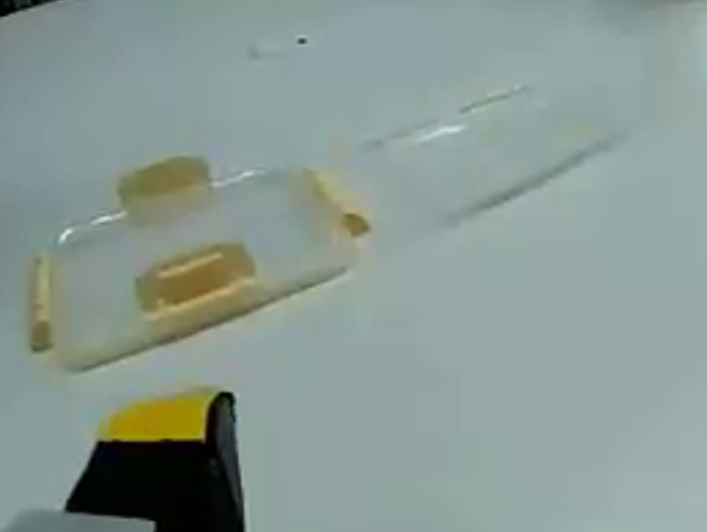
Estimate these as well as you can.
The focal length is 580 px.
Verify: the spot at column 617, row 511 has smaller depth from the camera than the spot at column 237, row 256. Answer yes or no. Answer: yes
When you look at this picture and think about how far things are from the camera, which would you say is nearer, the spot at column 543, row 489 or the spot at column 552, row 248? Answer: the spot at column 543, row 489
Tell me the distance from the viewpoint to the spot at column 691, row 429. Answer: 19.6 cm
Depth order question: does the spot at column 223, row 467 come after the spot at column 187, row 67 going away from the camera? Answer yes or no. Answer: no
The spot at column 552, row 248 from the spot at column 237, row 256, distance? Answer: 16.1 cm
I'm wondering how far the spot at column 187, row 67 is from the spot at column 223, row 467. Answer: 54.0 cm
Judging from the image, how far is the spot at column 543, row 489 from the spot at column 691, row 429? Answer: 6.4 cm
